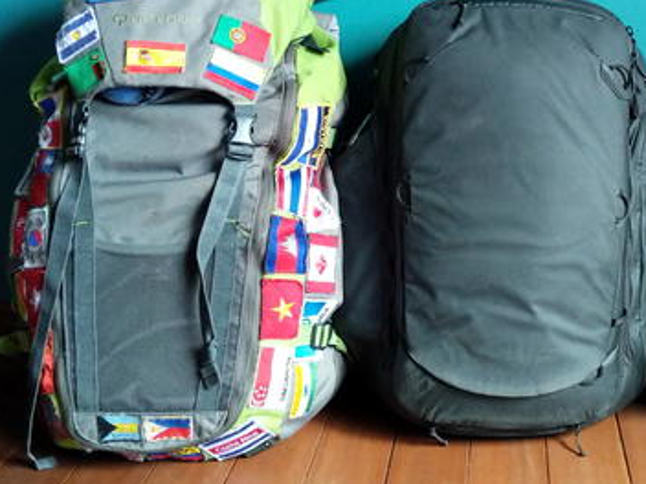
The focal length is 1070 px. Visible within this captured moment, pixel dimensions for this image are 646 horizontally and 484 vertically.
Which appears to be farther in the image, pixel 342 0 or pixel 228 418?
pixel 342 0

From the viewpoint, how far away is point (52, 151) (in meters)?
1.67

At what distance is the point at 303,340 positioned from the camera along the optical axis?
5.39ft

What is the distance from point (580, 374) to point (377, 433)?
335 millimetres

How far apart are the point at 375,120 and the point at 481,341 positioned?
1.32ft

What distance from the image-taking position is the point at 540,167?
155 cm

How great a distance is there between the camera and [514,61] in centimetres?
156

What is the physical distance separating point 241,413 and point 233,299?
0.16 metres

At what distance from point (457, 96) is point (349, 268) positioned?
330mm

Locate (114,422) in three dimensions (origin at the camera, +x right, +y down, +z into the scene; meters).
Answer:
(-0.29, 0.25, 1.58)

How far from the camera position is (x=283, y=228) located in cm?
162

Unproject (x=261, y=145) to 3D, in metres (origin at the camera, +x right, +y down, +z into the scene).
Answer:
(-0.09, -0.14, 1.58)

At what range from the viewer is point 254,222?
62.0 inches

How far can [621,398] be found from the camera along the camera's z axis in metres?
1.61

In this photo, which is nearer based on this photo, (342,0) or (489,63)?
(489,63)

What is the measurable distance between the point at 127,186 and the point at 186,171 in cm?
9

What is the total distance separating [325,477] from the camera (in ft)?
5.18

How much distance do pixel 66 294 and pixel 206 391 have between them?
0.24m

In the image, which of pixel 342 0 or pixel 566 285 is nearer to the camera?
pixel 566 285

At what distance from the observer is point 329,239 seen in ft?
5.48

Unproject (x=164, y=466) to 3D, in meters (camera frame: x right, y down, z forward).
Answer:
(-0.23, 0.32, 1.65)
